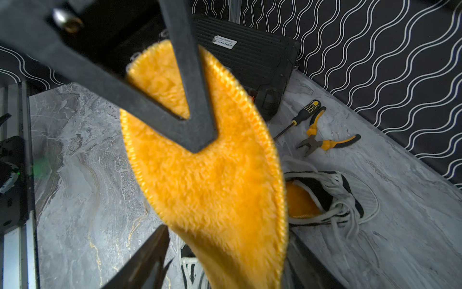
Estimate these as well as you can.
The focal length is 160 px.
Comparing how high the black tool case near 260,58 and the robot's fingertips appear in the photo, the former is higher.
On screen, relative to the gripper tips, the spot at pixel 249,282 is lower.
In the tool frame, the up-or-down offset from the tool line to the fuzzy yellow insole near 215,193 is 1 inch up.
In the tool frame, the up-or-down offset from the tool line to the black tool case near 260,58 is 3 inches up.
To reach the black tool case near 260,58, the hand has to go right.
